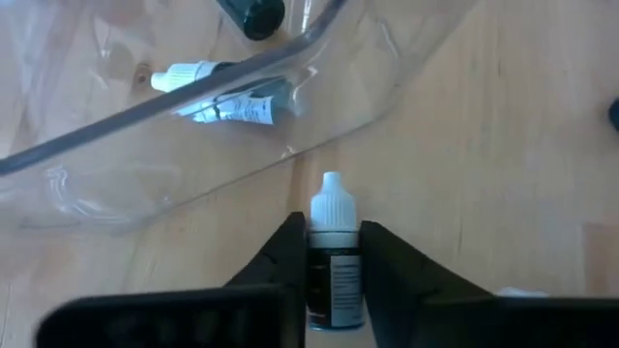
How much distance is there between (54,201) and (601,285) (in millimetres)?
204

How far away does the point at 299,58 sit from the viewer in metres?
0.132

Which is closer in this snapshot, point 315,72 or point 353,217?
point 353,217

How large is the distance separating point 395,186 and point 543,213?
0.055 meters

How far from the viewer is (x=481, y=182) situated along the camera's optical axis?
11.7 centimetres

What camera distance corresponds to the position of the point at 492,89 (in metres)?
0.124

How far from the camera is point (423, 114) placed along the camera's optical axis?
0.407 ft

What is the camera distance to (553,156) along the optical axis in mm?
118

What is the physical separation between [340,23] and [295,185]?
73mm

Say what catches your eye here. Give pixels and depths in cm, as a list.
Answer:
- bottle (333, 280): 8.7 cm
- white cap (333, 210): 9.3 cm

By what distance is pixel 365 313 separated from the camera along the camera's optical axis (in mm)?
106

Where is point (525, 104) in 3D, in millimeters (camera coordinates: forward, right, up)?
(122, 84, 28)

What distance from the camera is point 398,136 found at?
12.3 cm

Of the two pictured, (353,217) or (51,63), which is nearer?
(353,217)

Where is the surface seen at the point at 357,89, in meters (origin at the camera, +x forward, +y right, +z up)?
(0.128, 0.018, 0.036)

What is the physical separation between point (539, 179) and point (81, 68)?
194mm

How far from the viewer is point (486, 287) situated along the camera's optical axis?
0.361ft
